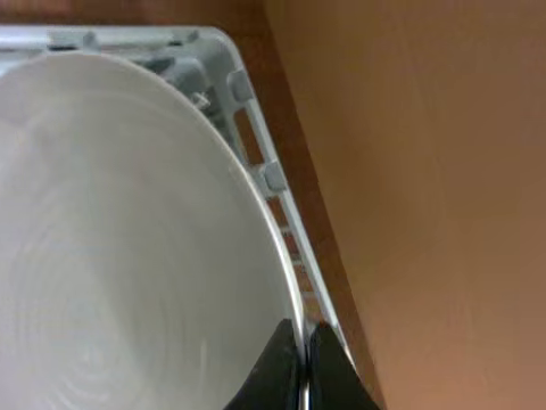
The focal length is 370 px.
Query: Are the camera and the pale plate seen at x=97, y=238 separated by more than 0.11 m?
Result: yes
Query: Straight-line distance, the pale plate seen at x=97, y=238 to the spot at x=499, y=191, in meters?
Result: approx 0.452 m
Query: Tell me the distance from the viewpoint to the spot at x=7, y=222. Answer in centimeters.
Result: Roughly 15.8 cm from the viewpoint.
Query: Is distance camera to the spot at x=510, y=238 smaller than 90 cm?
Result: yes
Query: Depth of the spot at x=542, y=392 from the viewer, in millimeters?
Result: Roughly 462 mm from the viewpoint.
